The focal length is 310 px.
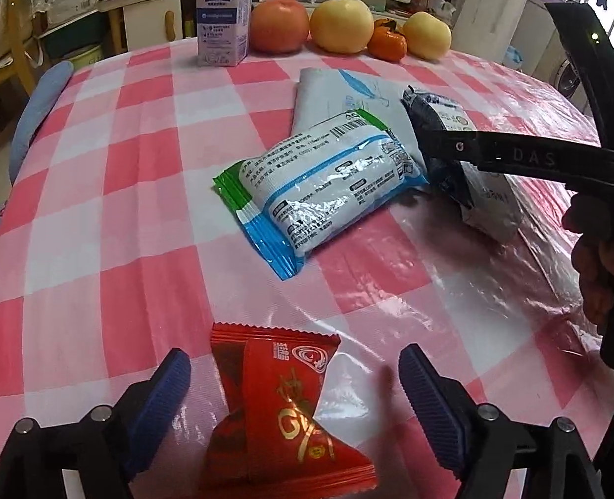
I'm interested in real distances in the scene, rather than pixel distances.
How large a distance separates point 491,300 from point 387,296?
6.9 cm

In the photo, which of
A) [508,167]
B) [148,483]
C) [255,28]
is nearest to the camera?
[148,483]

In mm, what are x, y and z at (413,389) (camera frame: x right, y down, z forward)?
(39, 50, 97)

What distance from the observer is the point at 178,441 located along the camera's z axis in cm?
9.5

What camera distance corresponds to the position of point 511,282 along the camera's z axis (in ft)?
0.53

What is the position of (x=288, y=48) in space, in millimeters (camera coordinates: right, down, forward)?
(-19, -230, 292)

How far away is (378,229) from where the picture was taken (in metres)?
0.17

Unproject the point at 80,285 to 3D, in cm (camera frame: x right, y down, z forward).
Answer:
(-11.6, 1.7, 12.4)

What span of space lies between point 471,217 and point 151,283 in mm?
182

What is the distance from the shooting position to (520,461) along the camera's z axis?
52 mm

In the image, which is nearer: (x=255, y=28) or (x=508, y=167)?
(x=508, y=167)

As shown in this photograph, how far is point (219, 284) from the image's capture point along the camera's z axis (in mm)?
136

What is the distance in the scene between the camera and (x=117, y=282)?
0.421 feet

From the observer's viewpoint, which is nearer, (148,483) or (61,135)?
(148,483)

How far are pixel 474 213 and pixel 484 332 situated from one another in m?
0.07

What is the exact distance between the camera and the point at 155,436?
70mm

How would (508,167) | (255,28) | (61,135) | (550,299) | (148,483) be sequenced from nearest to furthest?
(148,483), (508,167), (550,299), (61,135), (255,28)

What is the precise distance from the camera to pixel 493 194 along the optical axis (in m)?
0.17

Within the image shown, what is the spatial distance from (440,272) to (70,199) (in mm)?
234

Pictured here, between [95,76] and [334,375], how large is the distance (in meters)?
0.40

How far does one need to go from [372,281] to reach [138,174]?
156 mm

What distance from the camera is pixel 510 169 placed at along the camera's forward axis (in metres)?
0.12

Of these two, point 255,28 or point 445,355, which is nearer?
point 445,355
